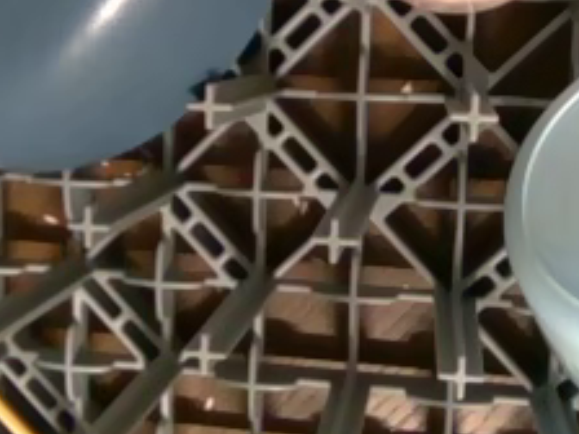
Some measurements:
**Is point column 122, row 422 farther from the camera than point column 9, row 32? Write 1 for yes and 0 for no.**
1

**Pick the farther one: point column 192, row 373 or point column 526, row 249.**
point column 192, row 373

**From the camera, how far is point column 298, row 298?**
33.7 cm

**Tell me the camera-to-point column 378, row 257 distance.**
32.5 cm

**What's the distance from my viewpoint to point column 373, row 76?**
31.4 cm

